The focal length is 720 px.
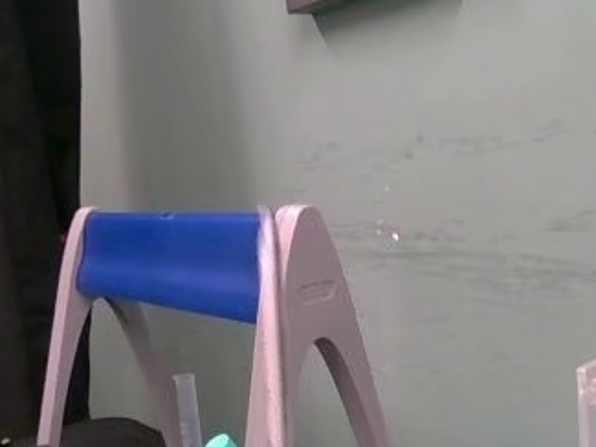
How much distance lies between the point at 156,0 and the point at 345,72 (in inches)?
18.47

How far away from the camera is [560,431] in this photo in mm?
734

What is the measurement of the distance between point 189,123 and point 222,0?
21.1cm

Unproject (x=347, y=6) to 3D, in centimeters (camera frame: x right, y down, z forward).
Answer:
(6.0, -26.6, 88.9)

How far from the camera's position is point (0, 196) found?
961 mm

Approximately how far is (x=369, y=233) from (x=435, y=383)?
0.20 m

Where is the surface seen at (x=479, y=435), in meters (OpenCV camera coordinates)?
(0.204, 0.239, 0.815)

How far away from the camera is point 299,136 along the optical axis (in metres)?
0.99

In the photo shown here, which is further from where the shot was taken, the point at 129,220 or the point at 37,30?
the point at 37,30

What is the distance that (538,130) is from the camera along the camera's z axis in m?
0.71

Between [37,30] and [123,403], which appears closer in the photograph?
[37,30]

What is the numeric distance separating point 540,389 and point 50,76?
37.57 inches

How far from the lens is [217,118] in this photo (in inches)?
44.25

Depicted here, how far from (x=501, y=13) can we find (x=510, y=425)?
43.2 centimetres

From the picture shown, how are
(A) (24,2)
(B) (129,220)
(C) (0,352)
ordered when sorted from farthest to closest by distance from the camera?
(A) (24,2)
(C) (0,352)
(B) (129,220)

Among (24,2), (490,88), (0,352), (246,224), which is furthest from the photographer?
(24,2)

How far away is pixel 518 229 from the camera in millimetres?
746

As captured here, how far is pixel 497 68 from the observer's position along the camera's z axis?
0.74m

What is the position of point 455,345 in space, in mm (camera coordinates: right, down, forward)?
(179, 139, 825)

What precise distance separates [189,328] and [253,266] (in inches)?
32.52

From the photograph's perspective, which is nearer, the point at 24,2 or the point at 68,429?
the point at 68,429

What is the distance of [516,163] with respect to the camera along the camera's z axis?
0.74 metres

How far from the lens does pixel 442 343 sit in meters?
0.84
